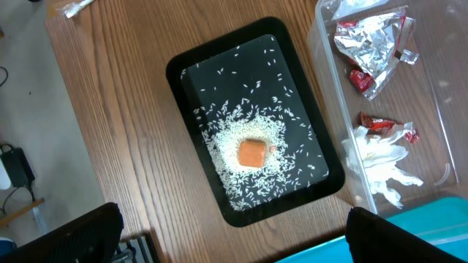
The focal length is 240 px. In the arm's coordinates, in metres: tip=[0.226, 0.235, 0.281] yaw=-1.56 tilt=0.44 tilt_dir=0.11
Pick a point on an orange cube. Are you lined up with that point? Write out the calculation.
Orange cube: at (252, 149)
Where the gripper would land: (241, 151)
Offset right in the picture ≈ 0.016 m
Offset up in the picture ≈ 0.005 m
Picture right, in the arm's axes = (cos(yaw), sin(yaw)) = (cos(-1.56), sin(-1.56)) = (0.011, -1.000)
Picture up, in the arm's axes = (-sin(yaw), cos(yaw)) = (1.000, 0.011)
Move = offset right × picture right + offset up × picture up = 0.016 × (0.011, -1.000) + 0.005 × (1.000, 0.011) = (0.005, -0.016) m
New position = tip + move = (0.226, 0.235) + (0.005, -0.016) = (0.231, 0.219) m
Distance to move = √(0.005² + (-0.016)²) = 0.017 m
Lined up (within 0.02 m)? 0.017 < 0.02, so yes
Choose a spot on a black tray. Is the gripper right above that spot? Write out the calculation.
Black tray: at (268, 25)
Where the gripper would land: (241, 151)
Offset right in the picture ≈ 0.039 m
Offset up in the picture ≈ 0.195 m
Picture right, in the arm's axes = (cos(yaw), sin(yaw)) = (cos(-1.56), sin(-1.56)) = (0.011, -1.000)
Picture up, in the arm's axes = (-sin(yaw), cos(yaw)) = (1.000, 0.011)
Move = offset right × picture right + offset up × picture up = 0.039 × (0.011, -1.000) + 0.195 × (1.000, 0.011) = (0.195, -0.037) m
New position = tip + move = (0.226, 0.235) + (0.195, -0.037) = (0.421, 0.198) m
Distance to move = √(0.195² + (-0.037)²) = 0.198 m
Lined up (within 0.02 m)? 0.198 ≥ 0.02, so no
